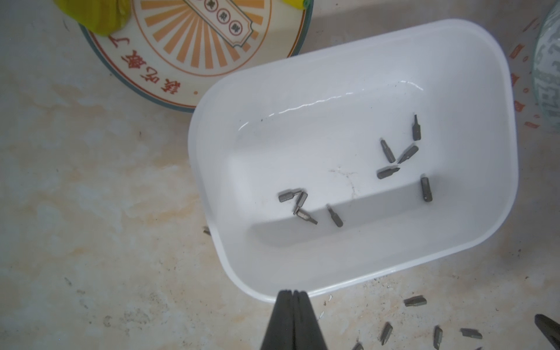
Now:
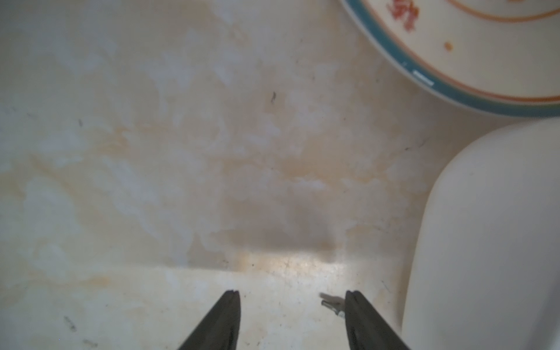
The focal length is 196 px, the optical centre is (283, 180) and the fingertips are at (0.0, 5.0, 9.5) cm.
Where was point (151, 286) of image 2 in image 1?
[106, 246]
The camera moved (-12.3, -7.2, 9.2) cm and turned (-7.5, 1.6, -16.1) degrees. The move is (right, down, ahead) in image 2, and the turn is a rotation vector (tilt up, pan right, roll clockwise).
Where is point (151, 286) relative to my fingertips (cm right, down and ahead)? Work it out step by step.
Match in image 1: (106, 246)
Lens distortion: small
With the camera's turn undone = (106, 246) rotated by (7.5, -1.6, 16.1) degrees = (91, 168)
Disparity in y = 168 - 286 = -118 px
Pixels from centre = 168 - 180 = -12 px
Depth = (focal length * move down - pixels from centre * move ahead) / disparity = (196 * (-7.2) - (-12) * 9.2) / (-118) = (-1411.2 - (-110.4)) / (-118) = -1300.8 / (-118) = 11.0 cm
Right of the camera ~ -7.4 cm
Down from the camera ~ 5.5 cm
Offset = (right, down, depth) - fingertips = (-7.4, 5.5, 11.0) - (0.0, 5.0, 9.5) = (-7.4, 0.5, 1.5) cm
Is that point where the fingertips would close? no
